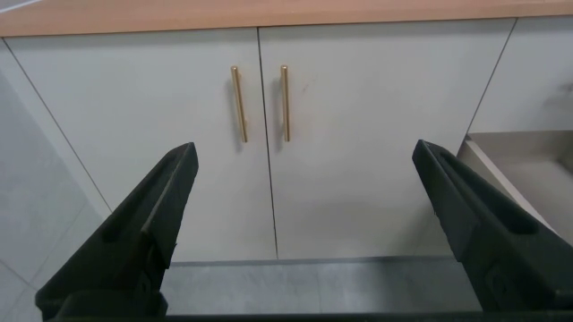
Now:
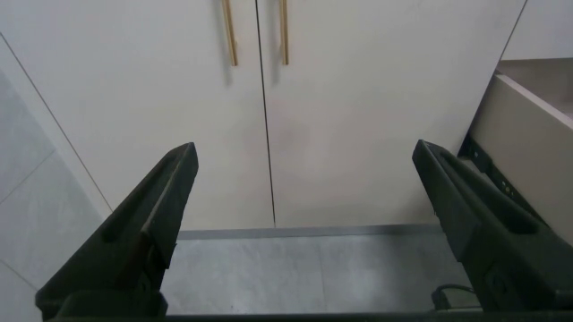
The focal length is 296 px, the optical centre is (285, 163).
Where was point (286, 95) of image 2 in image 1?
[287, 158]
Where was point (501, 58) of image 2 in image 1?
[470, 129]
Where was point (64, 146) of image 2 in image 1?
[95, 197]
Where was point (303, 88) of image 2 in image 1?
[302, 153]
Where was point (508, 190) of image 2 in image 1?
hidden
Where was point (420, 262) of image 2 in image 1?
[408, 288]
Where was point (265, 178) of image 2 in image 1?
[269, 220]
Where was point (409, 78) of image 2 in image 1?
[392, 145]
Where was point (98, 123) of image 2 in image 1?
[125, 180]
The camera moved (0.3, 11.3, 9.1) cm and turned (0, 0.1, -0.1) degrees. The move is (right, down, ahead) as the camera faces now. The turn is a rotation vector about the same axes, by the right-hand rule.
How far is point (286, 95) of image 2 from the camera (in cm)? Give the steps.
Same point in image 1: (287, 158)
Lens distortion: small
Corrected for the turn = (287, 158) rotated by (0, -0.1, 0.1) degrees = (286, 158)
Disparity in y = 158 - 95 = 63 px
Pixels from centre = 158 - 163 = -5 px
Depth = (focal length × move down - pixels from centre × move ahead) / disparity = (296 × 11.3 - (-5) × 9.1) / 63 = (3344.8 - (-45.5)) / 63 = 3390.3 / 63 = 53.8 cm
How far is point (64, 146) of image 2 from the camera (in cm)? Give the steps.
Same point in image 1: (95, 197)
Lens distortion: small
Corrected for the turn = (95, 197) rotated by (0, -0.1, 0.1) degrees = (94, 197)
Disparity in y = 197 - 146 = 51 px
Pixels from centre = 197 - 163 = 34 px
Depth = (focal length × move down - pixels from centre × move ahead) / disparity = (296 × 11.3 - 34 × 9.1) / 51 = (3344.8 - 309.4) / 51 = 3035.4 / 51 = 59.5 cm
